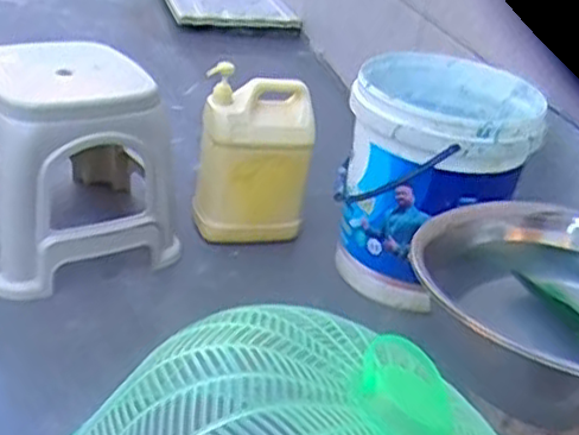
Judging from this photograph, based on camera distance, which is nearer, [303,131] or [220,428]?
[220,428]

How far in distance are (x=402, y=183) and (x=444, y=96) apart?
27.0cm

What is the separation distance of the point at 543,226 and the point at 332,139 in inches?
50.07

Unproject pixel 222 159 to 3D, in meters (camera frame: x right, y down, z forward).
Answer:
(-0.110, -0.095, 1.301)

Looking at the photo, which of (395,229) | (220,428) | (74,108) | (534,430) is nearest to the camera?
(220,428)

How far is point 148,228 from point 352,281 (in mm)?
351

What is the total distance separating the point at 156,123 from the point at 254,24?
48.70 inches

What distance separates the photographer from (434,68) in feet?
4.500

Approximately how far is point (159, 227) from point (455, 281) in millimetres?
501

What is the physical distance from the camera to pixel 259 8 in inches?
97.66

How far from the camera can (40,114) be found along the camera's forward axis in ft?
3.657

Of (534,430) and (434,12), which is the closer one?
(534,430)

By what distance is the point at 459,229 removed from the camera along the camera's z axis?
994 millimetres

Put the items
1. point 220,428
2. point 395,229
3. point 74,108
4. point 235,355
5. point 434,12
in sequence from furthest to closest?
point 434,12, point 395,229, point 74,108, point 235,355, point 220,428

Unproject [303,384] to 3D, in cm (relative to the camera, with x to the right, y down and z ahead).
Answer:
(0.6, 7.1, 33.7)

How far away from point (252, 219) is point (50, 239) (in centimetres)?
35.7

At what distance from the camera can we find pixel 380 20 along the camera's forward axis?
6.080 feet

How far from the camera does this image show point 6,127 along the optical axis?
1131 mm

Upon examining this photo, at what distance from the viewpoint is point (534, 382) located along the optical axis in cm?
86.8

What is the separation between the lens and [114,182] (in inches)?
56.67

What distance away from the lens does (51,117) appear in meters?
1.111

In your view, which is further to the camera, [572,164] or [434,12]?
[434,12]

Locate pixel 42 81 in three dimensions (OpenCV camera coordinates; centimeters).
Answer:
(-36.9, -20.3, 118.0)
